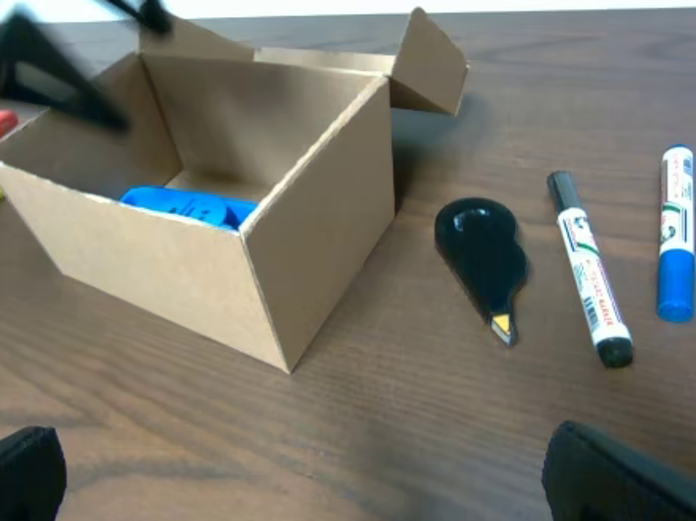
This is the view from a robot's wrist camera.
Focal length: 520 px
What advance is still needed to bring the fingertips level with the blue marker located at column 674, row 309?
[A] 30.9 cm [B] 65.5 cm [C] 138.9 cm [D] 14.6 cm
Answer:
D
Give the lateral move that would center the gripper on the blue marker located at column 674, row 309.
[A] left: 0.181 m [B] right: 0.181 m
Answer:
B
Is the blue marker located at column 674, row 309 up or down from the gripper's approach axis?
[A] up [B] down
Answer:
B
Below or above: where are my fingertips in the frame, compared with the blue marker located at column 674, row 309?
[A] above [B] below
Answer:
B
